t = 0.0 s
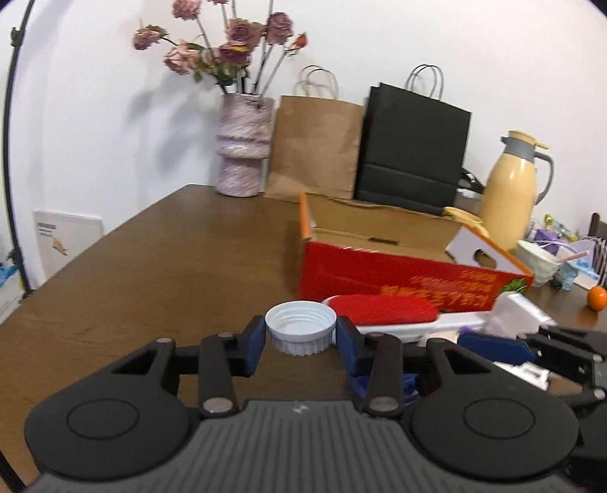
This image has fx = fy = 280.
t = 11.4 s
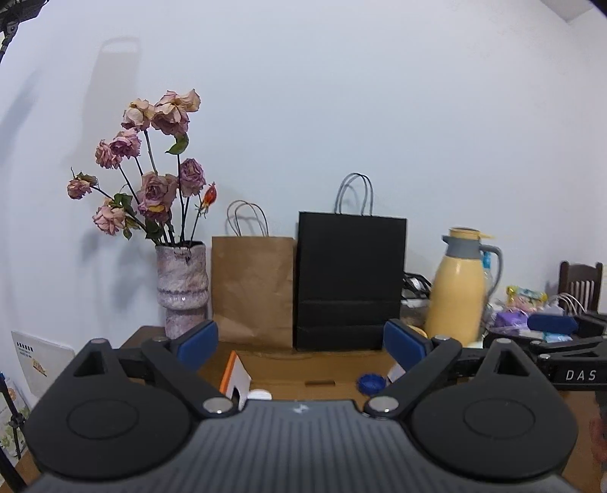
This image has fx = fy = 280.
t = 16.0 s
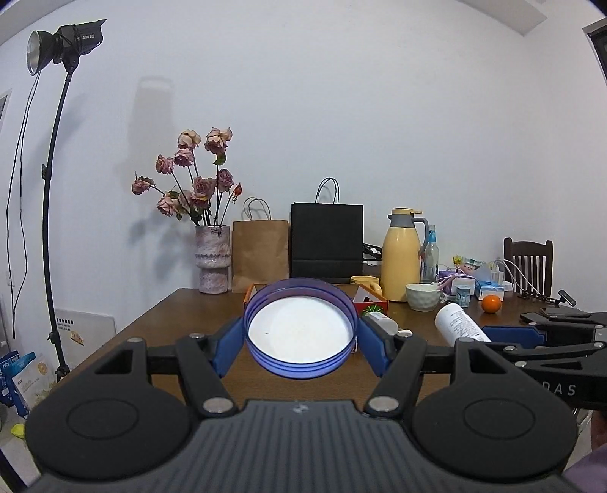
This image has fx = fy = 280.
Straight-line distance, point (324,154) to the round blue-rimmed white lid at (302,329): 101.8 centimetres.
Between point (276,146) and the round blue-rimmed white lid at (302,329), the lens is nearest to the round blue-rimmed white lid at (302,329).
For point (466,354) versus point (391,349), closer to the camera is point (466,354).
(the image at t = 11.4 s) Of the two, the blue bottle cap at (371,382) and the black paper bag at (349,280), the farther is the black paper bag.
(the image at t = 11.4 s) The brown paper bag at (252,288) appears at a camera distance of 66.8 centimetres.
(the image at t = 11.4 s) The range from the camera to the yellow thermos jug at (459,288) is 54.2 centimetres.
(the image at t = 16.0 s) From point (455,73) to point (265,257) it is 135.2 centimetres.
